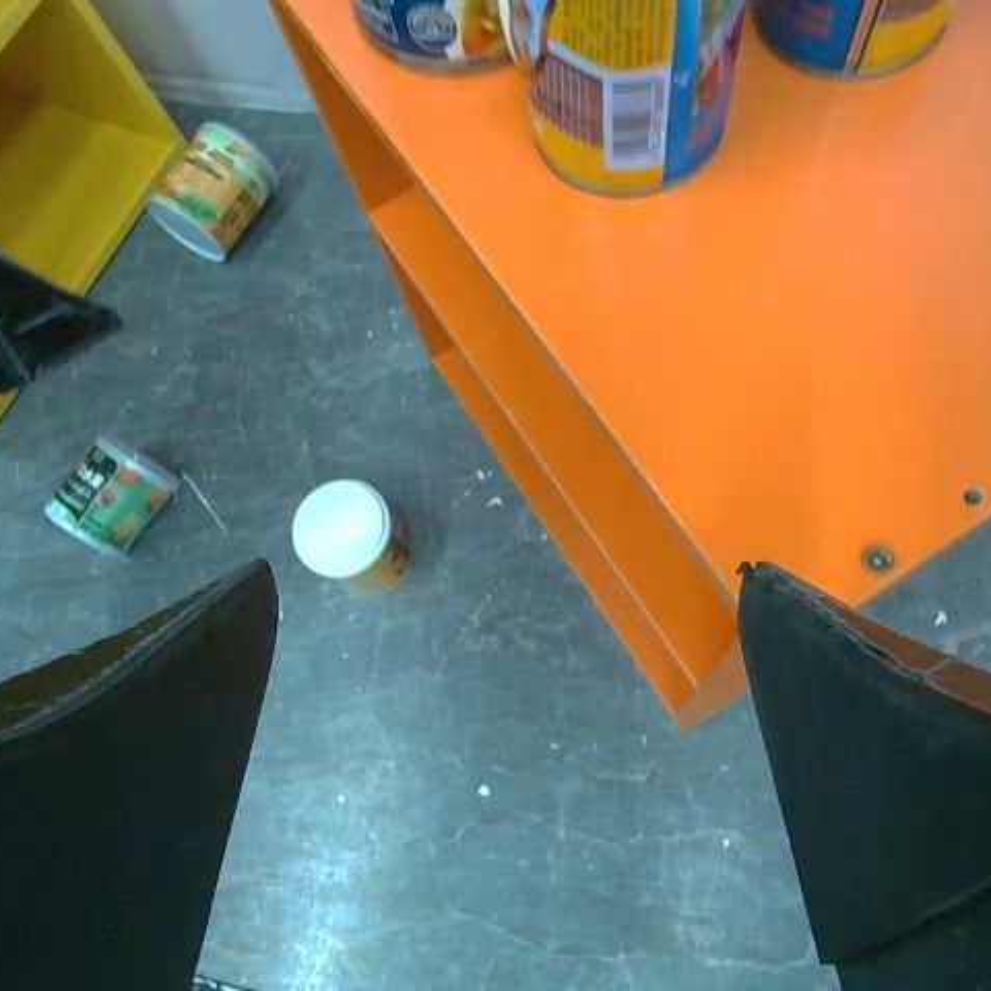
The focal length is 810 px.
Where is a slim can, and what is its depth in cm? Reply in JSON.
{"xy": [828, 36], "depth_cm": 25.3}
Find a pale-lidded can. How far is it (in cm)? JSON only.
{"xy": [630, 77], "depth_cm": 21.5}
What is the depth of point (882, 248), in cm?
24.3
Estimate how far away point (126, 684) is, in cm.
9.3
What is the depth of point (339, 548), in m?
0.526
